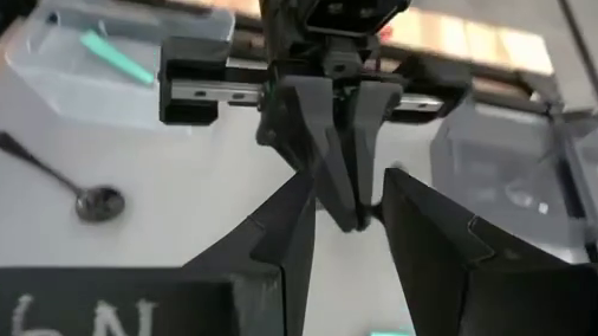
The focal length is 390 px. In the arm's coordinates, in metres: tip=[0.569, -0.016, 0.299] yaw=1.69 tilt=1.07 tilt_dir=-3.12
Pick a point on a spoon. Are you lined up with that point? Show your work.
Spoon: pixel (99, 204)
Spot straight below the gripper: below the image
Offset right in the image ≈ -0.182 m
Offset up in the image ≈ 0.121 m
Image right, in the arm's axes = (cos(yaw), sin(yaw)) = (cos(1.69), sin(1.69)) = (-0.119, 0.993)
Image up, in the arm's axes = (-sin(yaw), cos(yaw)) = (-0.993, -0.119)
Move = offset right × image right + offset up × image up = -0.182 × (-0.119, 0.993) + 0.121 × (-0.993, -0.119) = (-0.098, -0.195) m
Target = tip + move = (0.569, -0.016) + (-0.098, -0.195) = (0.471, -0.211) m
Distance to move = √((-0.098)² + (-0.195)²) = 0.218 m
Lined up (within 0.02 m)? 0.218 ≥ 0.02, so no
